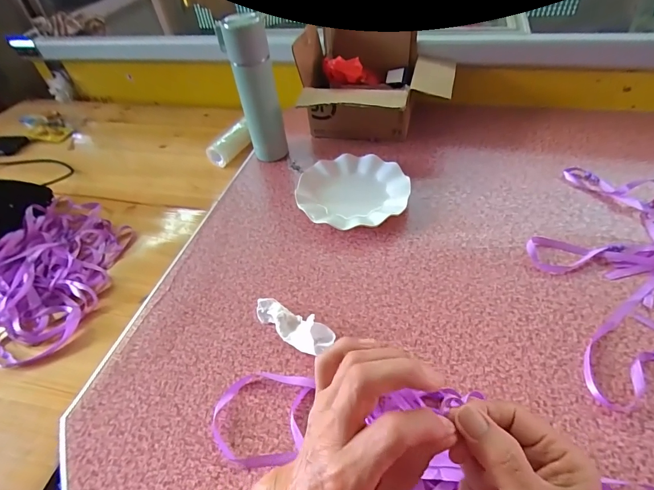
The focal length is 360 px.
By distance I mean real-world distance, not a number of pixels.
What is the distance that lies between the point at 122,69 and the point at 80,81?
0.468ft

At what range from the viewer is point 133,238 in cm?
62.1

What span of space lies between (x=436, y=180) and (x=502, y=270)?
0.676 feet

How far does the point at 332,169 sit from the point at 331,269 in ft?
0.690

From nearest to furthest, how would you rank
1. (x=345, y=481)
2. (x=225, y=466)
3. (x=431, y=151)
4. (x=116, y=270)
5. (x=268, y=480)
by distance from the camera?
1. (x=345, y=481)
2. (x=268, y=480)
3. (x=225, y=466)
4. (x=116, y=270)
5. (x=431, y=151)

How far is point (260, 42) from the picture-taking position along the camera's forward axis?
1.865 feet

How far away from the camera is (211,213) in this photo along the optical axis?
61.1cm

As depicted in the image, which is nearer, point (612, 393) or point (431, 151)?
point (612, 393)

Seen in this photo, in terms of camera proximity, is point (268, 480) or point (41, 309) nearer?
point (268, 480)

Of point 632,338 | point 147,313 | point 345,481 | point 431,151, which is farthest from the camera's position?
point 431,151

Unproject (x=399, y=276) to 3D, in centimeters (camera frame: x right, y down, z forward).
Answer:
(9.9, 4.3, 49.6)

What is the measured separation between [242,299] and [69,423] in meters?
0.228

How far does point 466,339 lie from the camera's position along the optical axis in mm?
425

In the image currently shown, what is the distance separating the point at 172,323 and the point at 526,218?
522 millimetres

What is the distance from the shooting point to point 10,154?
799 mm

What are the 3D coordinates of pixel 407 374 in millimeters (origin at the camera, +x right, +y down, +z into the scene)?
(47, 75, 210)

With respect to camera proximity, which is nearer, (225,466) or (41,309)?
(225,466)

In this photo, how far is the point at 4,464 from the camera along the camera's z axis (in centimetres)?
40.3

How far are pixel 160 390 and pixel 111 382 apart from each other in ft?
0.211

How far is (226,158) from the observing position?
73.4cm

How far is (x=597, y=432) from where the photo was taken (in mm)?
348

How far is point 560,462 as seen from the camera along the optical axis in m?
0.211

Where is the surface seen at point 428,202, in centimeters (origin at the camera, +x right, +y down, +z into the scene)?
(16.4, -6.8, 59.0)
